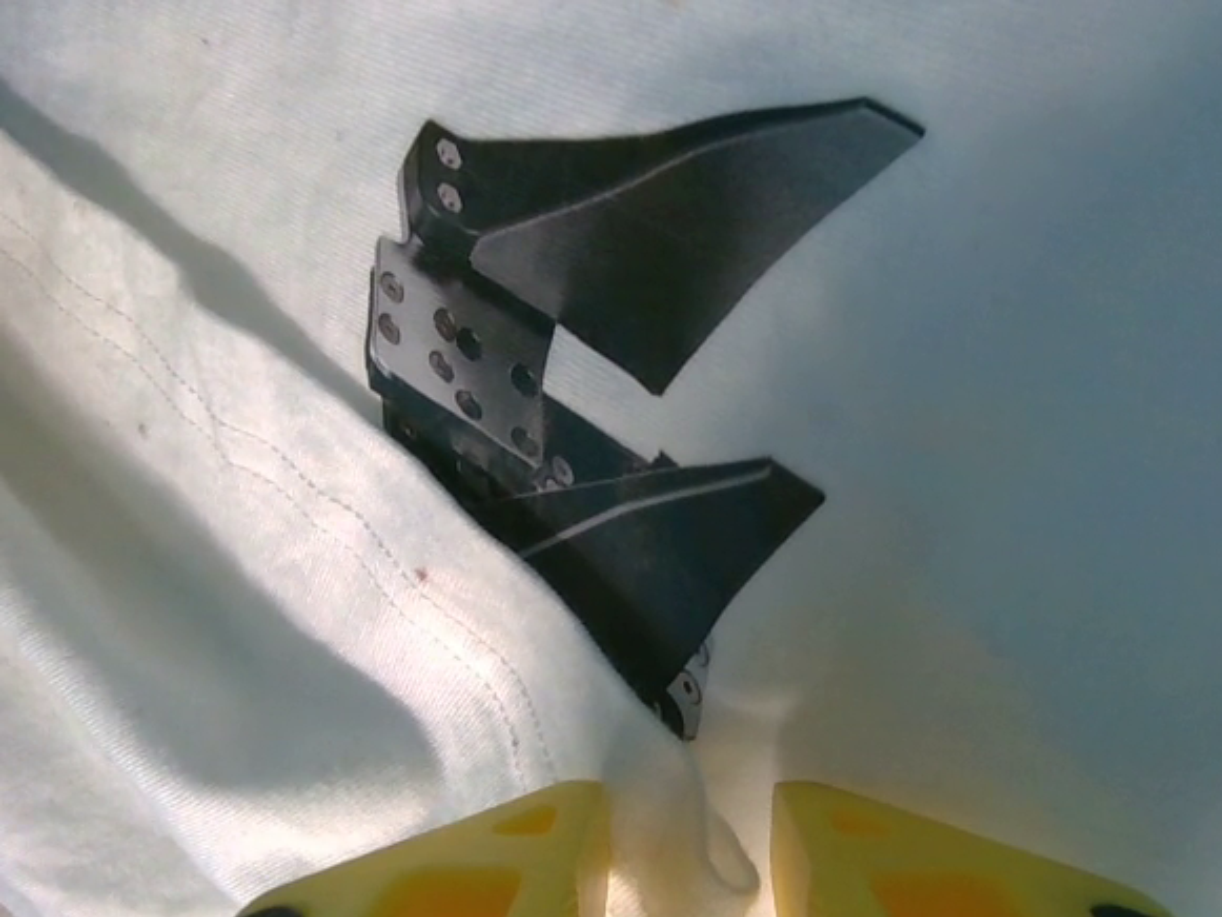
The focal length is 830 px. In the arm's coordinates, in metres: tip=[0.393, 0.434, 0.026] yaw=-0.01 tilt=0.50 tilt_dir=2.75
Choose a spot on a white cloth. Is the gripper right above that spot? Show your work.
White cloth: pixel (1048, 362)
Where the gripper would land: (688, 819)
Error right in the image ≈ 0.031 m
Error up in the image ≈ 0.052 m
Image right, in the arm's axes = (cos(yaw), sin(yaw)) = (cos(-0.01), sin(-0.01)) = (1.000, -0.010)
Image up, in the arm's axes = (-sin(yaw), cos(yaw)) = (0.010, 1.000)
Move = error right × image right + error up × image up = 0.031 × (1.000, -0.010) + 0.052 × (0.010, 1.000) = (0.032, 0.052) m
Goal = tip + move = (0.393, 0.434) + (0.032, 0.052) = (0.425, 0.486) m
Distance to move = √(0.032² + 0.052²) = 0.061 m
Lined up (within 0.02 m)? 0.061 ≥ 0.02, so no
